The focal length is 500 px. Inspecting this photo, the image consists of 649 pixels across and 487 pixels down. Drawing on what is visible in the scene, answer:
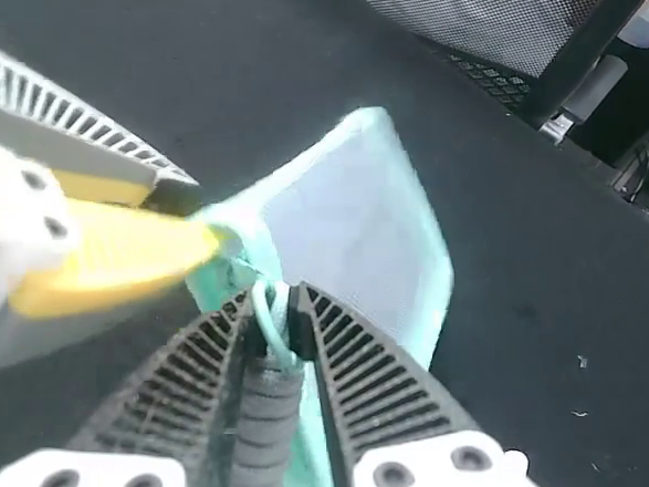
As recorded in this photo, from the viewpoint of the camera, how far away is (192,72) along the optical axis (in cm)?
40.0

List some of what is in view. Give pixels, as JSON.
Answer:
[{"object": "translucent mint pouch", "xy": [349, 228]}]

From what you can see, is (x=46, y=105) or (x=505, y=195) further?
(x=505, y=195)

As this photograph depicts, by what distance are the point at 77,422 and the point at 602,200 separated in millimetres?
424

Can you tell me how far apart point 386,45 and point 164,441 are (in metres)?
0.47

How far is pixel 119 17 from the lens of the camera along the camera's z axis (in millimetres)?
421

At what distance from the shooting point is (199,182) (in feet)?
1.12

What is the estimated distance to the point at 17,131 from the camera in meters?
0.11

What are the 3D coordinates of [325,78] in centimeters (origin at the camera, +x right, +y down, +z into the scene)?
(0.1, -14.4, 43.6)

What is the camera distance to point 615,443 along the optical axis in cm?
31.2

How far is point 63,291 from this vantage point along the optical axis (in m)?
0.09

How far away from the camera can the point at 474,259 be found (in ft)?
1.21

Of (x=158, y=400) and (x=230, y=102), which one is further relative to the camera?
(x=230, y=102)

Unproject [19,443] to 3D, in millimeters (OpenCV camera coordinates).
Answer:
(-144, 94, 237)

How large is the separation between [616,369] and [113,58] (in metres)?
0.43

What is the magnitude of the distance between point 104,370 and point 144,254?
179 mm

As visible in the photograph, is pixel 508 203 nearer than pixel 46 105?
No

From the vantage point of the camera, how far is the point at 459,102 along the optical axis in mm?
466
